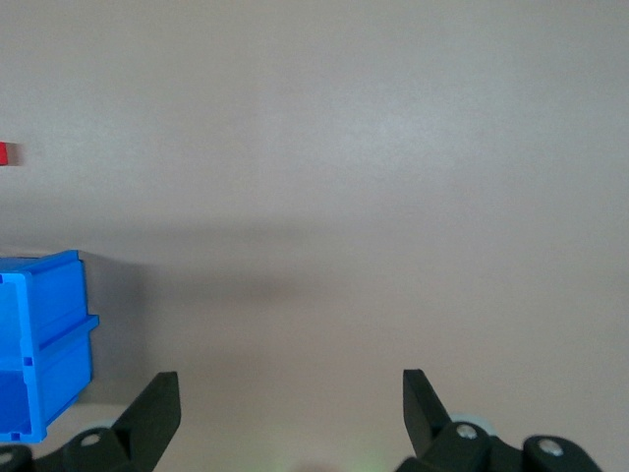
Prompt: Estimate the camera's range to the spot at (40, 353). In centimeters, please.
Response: 52.5 cm

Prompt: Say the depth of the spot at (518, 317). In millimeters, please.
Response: 631 mm

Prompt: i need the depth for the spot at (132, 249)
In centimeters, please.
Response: 63.8 cm

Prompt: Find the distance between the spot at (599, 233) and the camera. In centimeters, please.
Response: 60.3 cm

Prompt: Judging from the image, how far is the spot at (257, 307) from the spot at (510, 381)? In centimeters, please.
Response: 45.3 cm

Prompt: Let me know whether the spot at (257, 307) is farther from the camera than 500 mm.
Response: Yes

